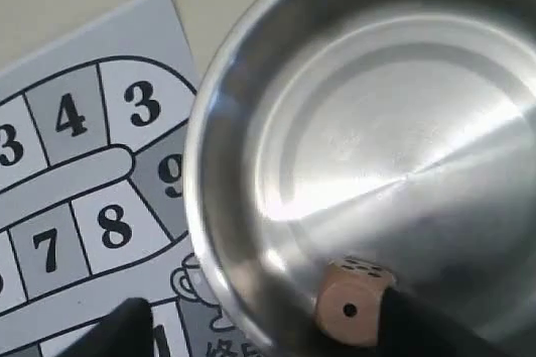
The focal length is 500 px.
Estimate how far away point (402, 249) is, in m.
0.222
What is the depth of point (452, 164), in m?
0.216
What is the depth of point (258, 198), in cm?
23.8
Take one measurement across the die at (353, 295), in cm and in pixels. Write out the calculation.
True span ≈ 3.7 cm
Edge pixels: (339, 341), (365, 261)
Span in the image = √((365 − 339)² + (341 − 261)²) = 84 px
